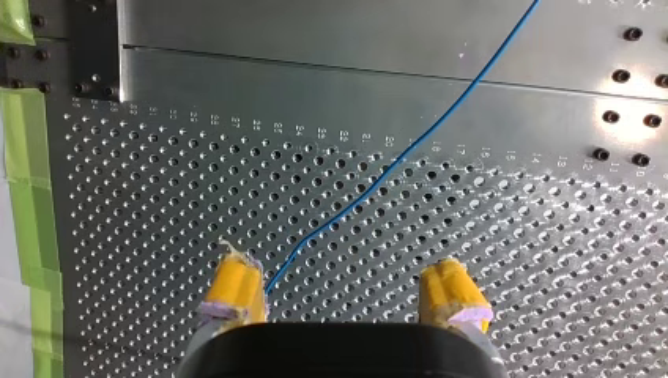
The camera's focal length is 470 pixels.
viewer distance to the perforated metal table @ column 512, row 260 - 0.42 meters
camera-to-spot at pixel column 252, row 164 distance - 0.44 meters
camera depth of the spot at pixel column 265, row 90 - 0.41 meters
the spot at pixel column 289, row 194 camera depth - 0.44 meters
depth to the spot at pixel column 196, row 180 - 0.45 meters
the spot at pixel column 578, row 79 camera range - 0.37 meters
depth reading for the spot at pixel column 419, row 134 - 0.40 meters
